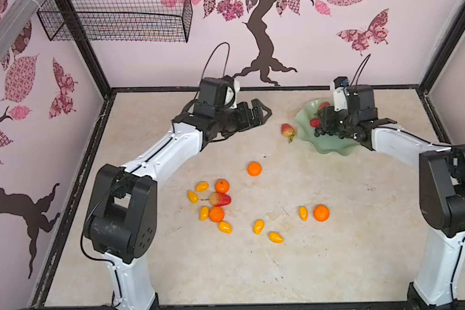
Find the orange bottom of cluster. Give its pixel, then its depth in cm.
(216, 214), 90.6 cm
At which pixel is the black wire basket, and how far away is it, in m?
(113, 5), 0.958 m
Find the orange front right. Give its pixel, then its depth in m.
(321, 212), 0.913 m
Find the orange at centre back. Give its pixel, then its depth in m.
(254, 168), 0.994 m
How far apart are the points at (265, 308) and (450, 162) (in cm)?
53.2
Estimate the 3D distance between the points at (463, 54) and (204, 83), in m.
0.894
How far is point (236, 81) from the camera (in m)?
1.250
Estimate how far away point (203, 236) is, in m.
0.900
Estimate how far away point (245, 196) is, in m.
0.966
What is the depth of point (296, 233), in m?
0.898
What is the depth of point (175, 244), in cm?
88.4
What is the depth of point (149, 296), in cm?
64.8
